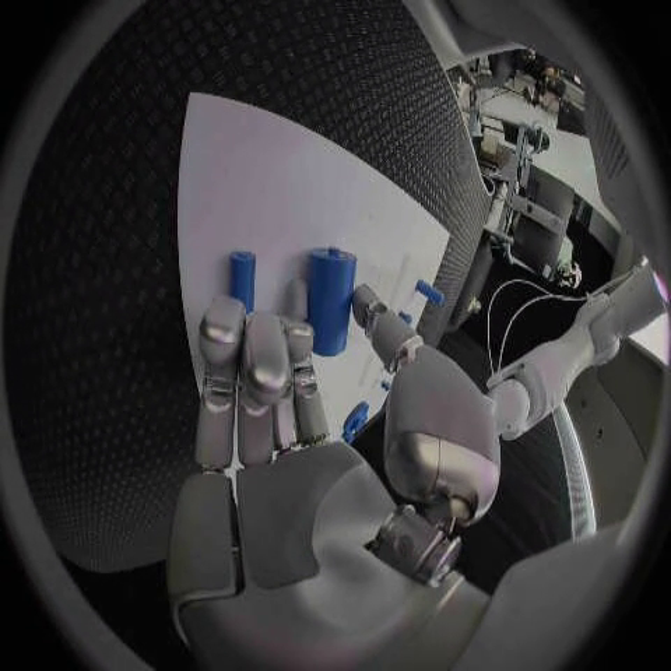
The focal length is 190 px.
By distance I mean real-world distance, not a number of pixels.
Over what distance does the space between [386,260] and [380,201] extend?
55mm

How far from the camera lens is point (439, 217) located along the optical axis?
0.788ft

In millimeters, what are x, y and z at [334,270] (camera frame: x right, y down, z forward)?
(3, -32, 114)

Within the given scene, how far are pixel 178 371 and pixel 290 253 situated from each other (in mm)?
100

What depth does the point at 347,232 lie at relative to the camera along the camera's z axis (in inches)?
5.50

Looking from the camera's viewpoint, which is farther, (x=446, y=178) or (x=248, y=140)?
(x=446, y=178)

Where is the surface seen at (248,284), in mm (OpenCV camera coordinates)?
(-44, -21, 93)

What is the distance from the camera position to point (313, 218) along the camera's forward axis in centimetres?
11.6

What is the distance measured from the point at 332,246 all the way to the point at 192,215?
0.10 m

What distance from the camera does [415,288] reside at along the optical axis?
0.26 meters

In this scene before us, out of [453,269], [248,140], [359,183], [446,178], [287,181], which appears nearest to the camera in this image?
[248,140]

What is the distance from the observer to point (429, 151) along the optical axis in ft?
0.52

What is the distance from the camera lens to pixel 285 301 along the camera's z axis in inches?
5.18

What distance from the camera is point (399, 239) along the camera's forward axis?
0.616 ft

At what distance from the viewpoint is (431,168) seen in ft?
0.57

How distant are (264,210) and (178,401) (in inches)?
4.89

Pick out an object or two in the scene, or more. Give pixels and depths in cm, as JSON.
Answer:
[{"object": "thinner blue peg", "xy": [242, 277], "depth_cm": 8.9}]

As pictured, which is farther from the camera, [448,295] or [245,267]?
[448,295]
